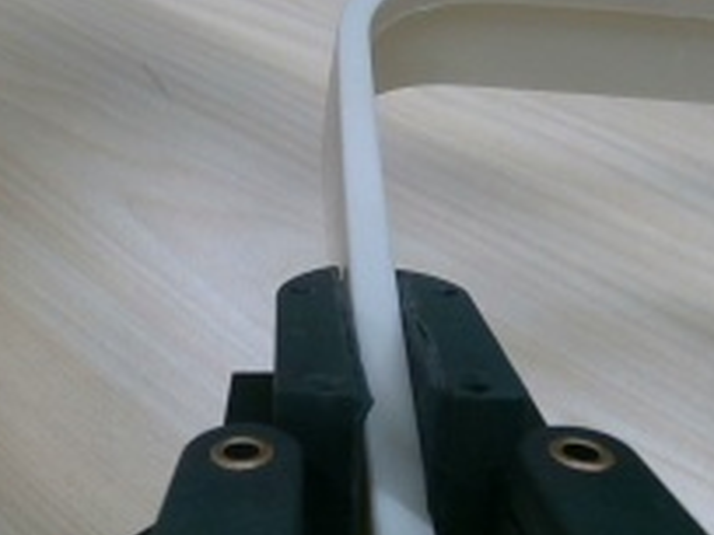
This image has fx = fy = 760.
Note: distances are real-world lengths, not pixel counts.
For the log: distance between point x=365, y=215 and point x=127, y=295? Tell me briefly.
distance from point x=365, y=215 to point x=127, y=295 is roughly 14.4 cm
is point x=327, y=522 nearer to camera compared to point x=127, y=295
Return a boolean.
True
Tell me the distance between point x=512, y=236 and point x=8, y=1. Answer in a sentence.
The segment joining point x=512, y=236 and point x=8, y=1 has a length of 24.5 cm.
